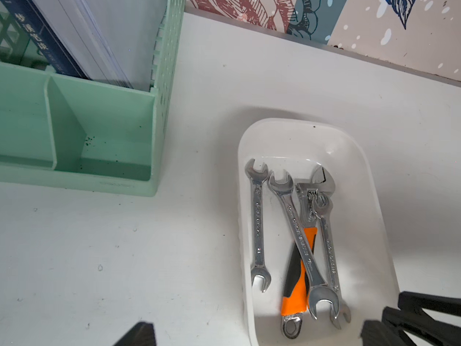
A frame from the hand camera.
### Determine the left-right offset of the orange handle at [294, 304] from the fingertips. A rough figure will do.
4 cm to the right.

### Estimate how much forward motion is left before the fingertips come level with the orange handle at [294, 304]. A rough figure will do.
13 cm.

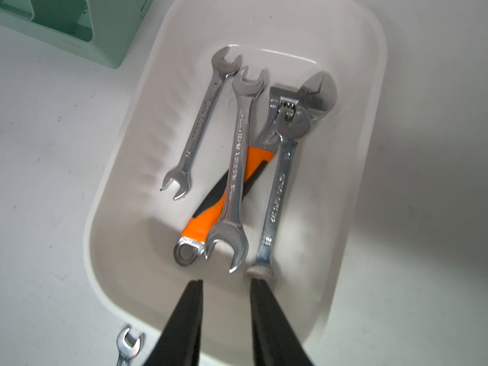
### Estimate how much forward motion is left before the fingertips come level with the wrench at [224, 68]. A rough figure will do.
18 cm.

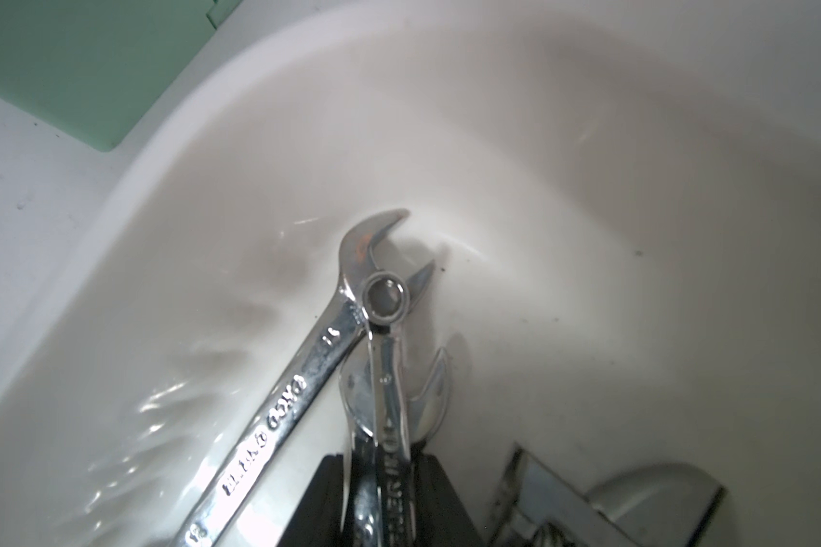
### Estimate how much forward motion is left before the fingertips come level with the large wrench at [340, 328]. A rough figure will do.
2 cm.

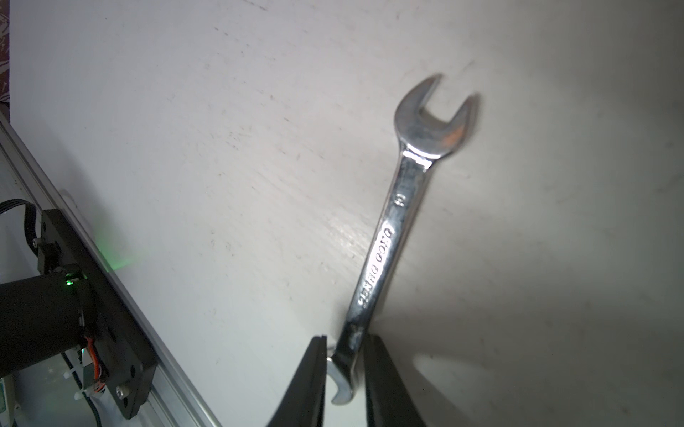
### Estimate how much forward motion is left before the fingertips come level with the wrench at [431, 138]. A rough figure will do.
1 cm.

